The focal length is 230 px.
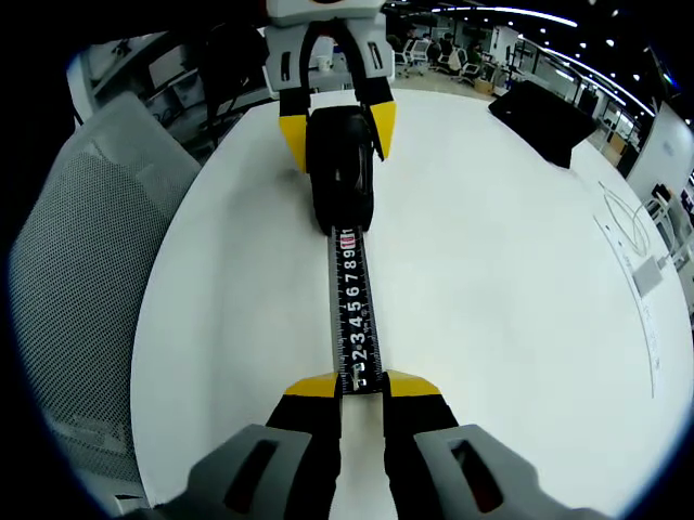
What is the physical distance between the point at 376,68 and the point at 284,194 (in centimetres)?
14.5

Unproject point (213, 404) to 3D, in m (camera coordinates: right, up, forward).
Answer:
(-0.096, -0.093, 0.111)

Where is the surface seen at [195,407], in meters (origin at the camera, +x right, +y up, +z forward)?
(-0.112, -0.099, 0.108)

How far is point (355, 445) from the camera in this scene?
0.334 feet

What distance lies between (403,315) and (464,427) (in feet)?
0.30

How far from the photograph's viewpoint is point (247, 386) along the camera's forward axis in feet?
0.40

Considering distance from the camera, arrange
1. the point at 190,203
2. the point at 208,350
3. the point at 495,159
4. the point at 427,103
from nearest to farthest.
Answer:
1. the point at 208,350
2. the point at 190,203
3. the point at 495,159
4. the point at 427,103

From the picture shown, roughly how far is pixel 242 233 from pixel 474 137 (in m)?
0.35

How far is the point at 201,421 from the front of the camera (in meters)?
0.10

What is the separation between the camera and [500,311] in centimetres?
14.1

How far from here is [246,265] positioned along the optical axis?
169mm

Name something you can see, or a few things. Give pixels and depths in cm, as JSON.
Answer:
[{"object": "blade", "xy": [352, 298], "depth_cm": 14.0}]

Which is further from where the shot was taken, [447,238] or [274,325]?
[447,238]

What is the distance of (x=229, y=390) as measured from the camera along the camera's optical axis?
0.387 ft

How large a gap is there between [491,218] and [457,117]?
0.895ft

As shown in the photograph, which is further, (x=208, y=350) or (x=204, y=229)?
(x=204, y=229)

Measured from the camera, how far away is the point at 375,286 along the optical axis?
15.6 centimetres

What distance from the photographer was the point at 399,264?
165mm
